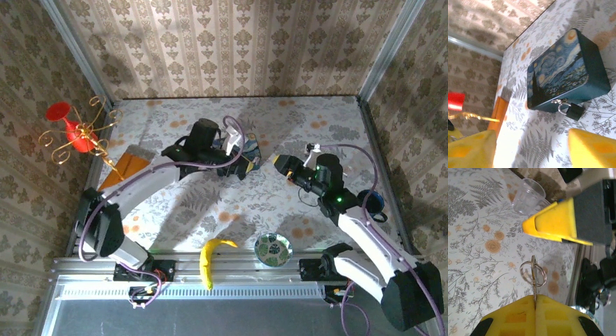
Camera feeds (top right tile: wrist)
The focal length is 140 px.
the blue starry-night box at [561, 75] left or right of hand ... right
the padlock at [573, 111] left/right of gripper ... right
